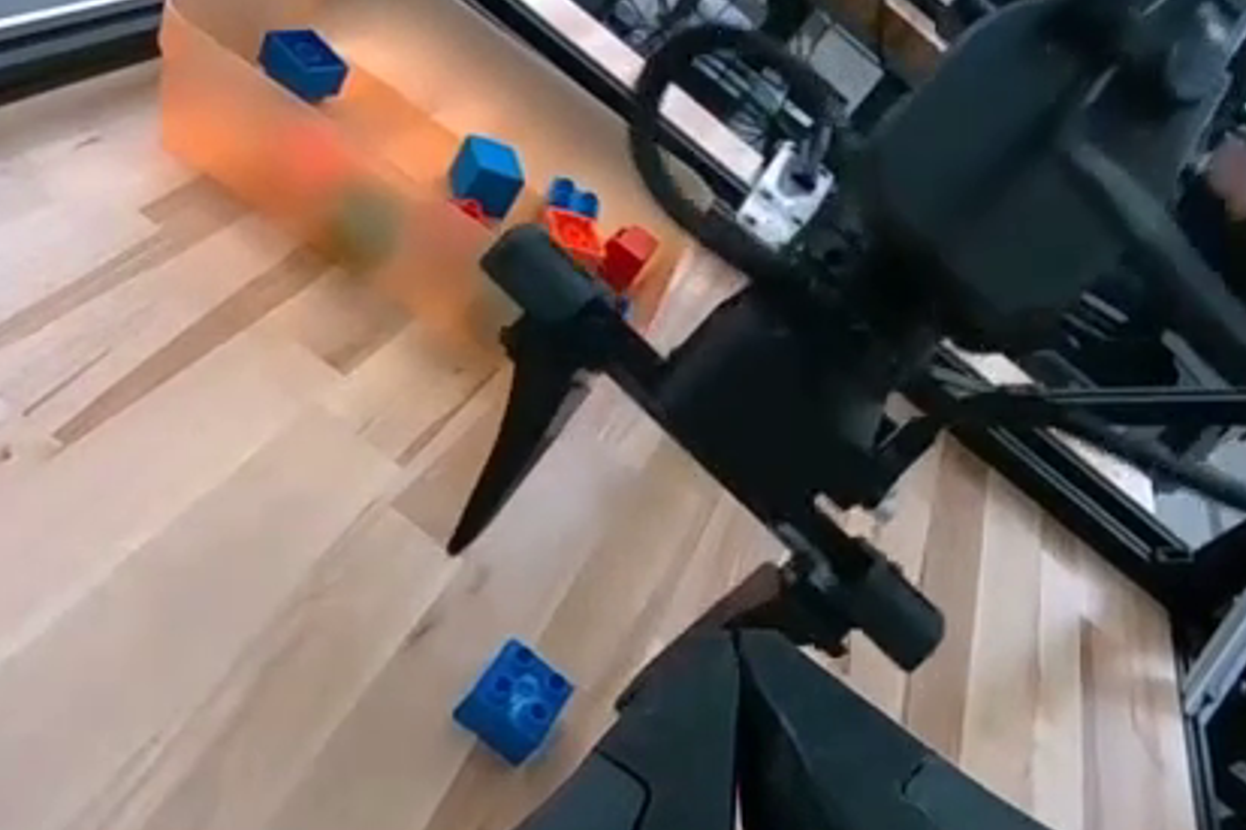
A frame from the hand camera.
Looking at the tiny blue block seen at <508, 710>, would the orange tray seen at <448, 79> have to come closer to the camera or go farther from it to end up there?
closer
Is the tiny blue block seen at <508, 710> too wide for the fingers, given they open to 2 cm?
yes
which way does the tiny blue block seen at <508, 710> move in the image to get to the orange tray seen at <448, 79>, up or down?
up
